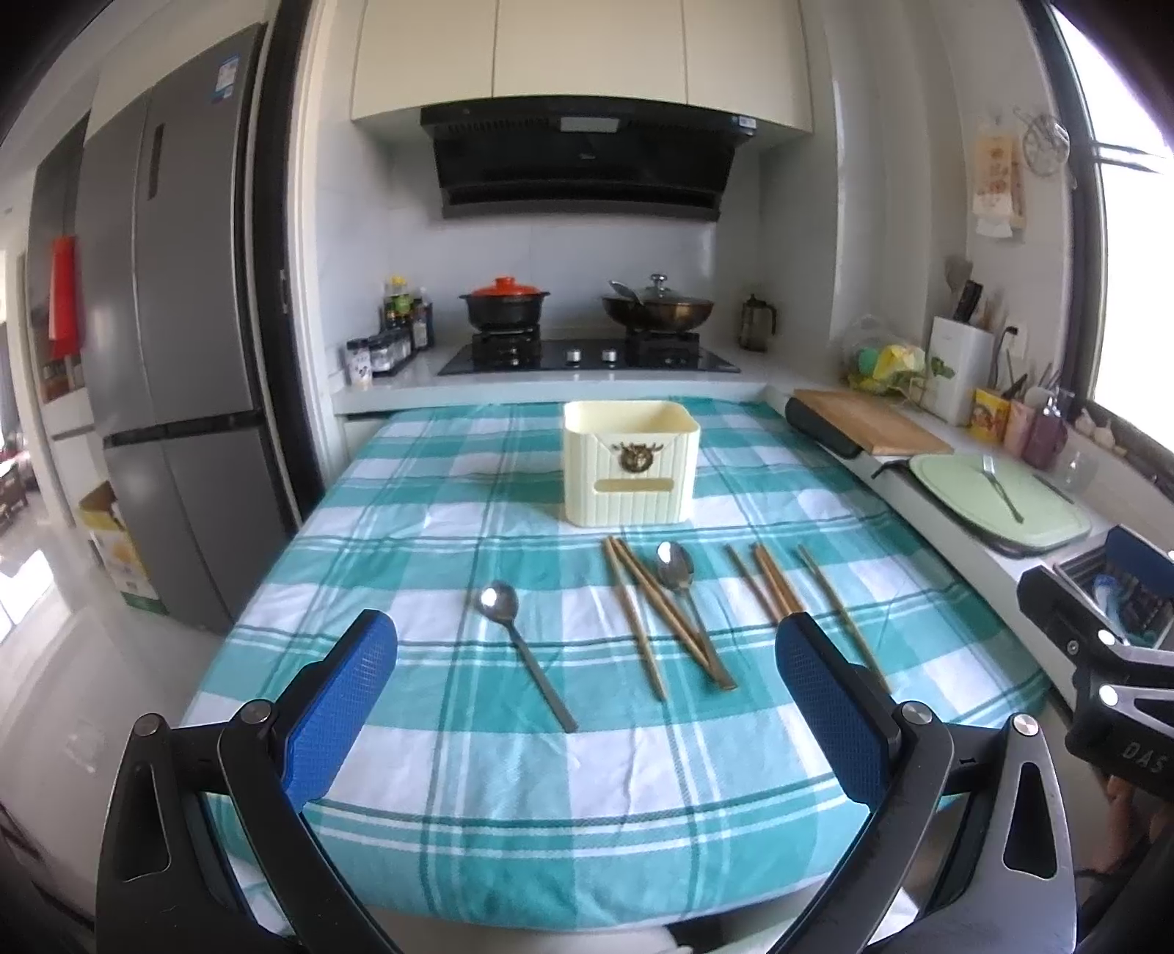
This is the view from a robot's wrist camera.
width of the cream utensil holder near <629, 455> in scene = 15.7 centimetres.
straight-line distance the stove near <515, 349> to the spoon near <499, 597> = 88.1 centimetres.
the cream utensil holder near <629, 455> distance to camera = 51.7 centimetres.
